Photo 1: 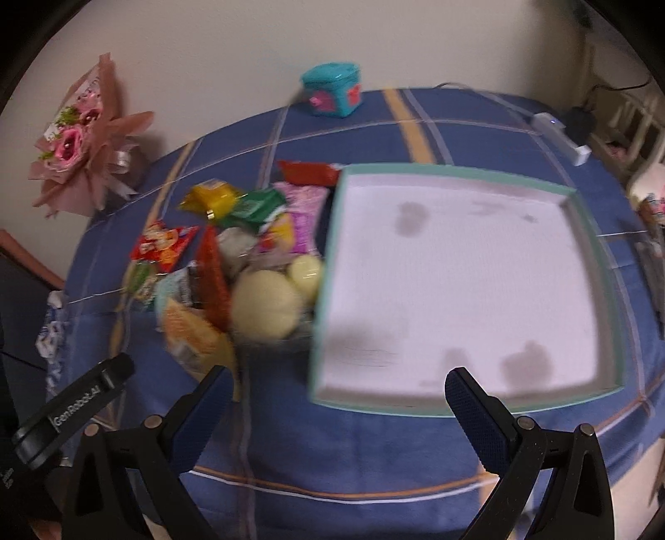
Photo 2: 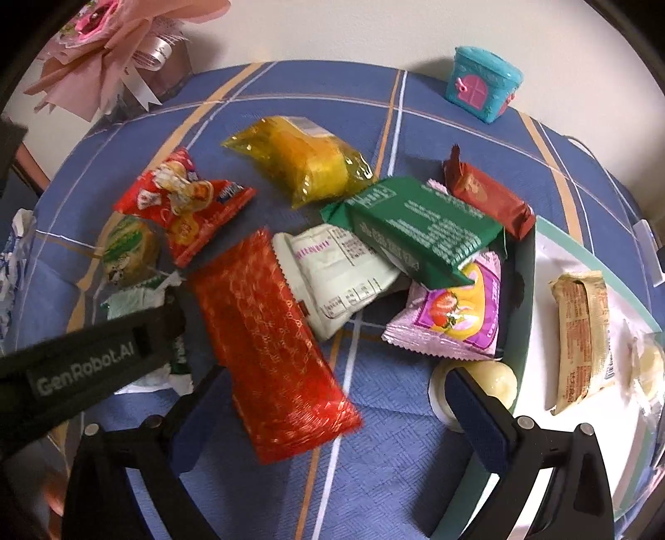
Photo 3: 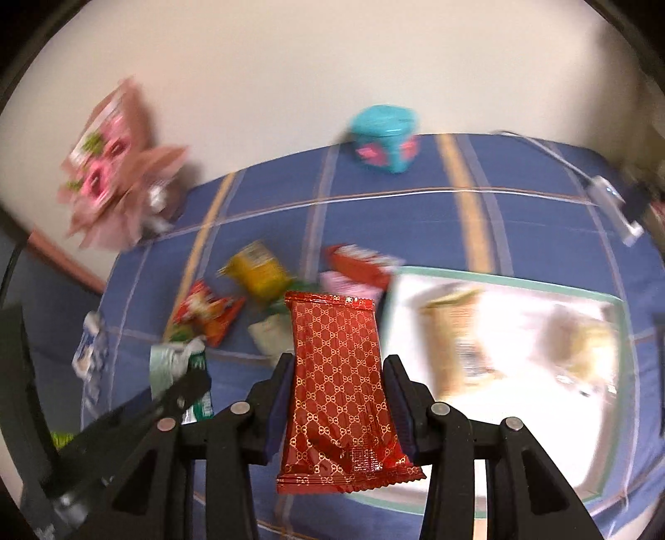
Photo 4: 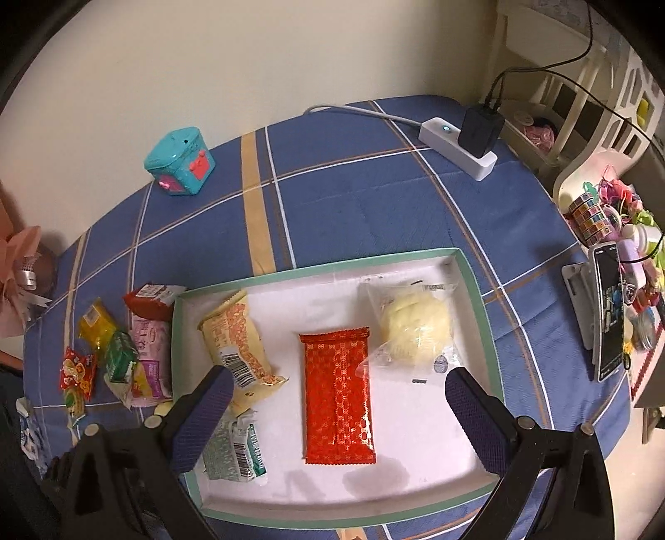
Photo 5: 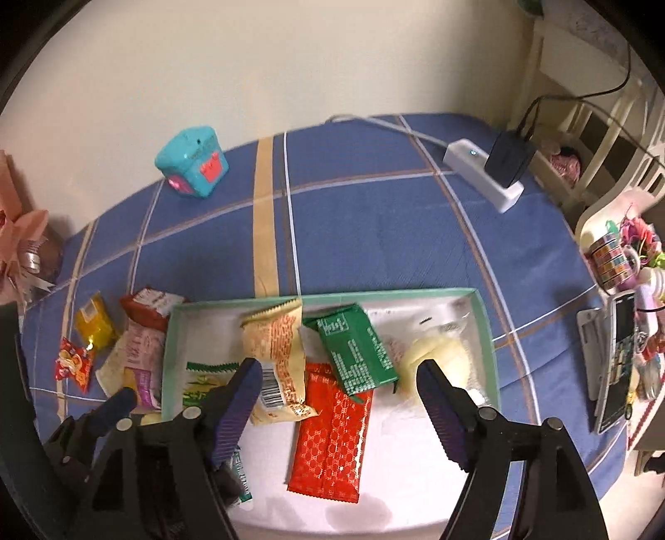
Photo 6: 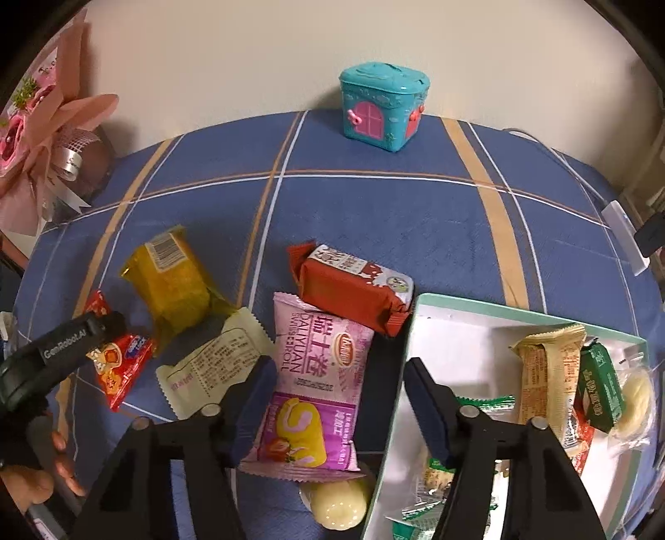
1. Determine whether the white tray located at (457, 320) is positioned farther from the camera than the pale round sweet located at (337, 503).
yes
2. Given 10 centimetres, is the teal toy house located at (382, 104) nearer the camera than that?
no
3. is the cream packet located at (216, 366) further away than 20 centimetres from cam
no
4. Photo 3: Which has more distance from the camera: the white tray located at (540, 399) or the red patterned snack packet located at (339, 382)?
The white tray is the more distant one.
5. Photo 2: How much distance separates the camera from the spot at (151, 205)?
About 13.3 centimetres.
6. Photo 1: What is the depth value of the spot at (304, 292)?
Around 20.1 centimetres.
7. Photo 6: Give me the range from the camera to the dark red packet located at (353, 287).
It's roughly 13.3 centimetres from the lens.
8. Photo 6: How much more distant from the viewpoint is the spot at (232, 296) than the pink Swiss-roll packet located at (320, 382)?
Just about 5.6 centimetres.
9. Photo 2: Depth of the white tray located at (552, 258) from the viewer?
Roughly 15.3 centimetres.
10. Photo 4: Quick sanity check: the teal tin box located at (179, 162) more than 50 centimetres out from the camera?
no
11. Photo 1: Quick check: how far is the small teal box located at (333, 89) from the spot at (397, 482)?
That's roughly 47.9 centimetres.
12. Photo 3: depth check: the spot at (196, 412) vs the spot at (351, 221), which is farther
the spot at (351, 221)
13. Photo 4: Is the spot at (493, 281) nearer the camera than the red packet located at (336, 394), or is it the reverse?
The red packet located at (336, 394).
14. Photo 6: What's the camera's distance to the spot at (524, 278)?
Approximately 17.2 centimetres.
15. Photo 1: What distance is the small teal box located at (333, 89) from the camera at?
Roughly 29.9 centimetres.
